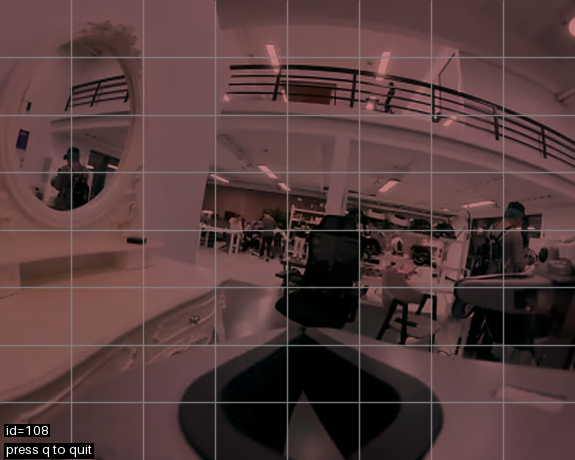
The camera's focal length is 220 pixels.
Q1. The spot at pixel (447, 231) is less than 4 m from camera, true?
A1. Yes.

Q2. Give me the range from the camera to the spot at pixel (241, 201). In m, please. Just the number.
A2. 5.73

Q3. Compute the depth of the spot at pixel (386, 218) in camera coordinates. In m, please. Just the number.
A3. 2.99

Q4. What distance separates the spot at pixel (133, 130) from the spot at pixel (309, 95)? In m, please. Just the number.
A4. 3.12

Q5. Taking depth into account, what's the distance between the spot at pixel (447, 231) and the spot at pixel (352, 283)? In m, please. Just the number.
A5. 2.31

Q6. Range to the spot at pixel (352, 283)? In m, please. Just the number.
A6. 1.70

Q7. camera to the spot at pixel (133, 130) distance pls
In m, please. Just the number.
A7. 0.76

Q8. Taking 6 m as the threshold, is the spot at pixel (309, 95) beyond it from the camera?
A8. No.

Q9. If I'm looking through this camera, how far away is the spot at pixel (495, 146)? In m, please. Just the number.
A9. 2.49

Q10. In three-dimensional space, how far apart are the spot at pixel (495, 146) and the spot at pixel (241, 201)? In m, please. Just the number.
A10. 5.62

